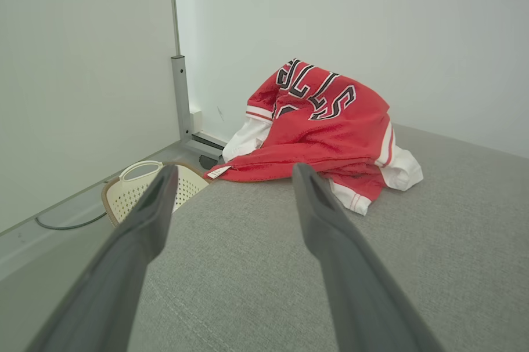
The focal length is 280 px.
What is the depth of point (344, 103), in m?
0.358
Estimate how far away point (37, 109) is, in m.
0.637
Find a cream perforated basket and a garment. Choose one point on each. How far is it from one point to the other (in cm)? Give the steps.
Cream perforated basket: pixel (124, 189), depth ≈ 76.3 cm
Garment: pixel (317, 124), depth ≈ 34.5 cm
Offset in the image plane ≈ 41.4 cm
Depth offset = 76.3 − 34.5 = 41.8 cm
Straight-line distance = √(offset in the image plane² + depth offset²) = √(41.4² + 41.8²) = 58.8 cm
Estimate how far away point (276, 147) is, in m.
0.371
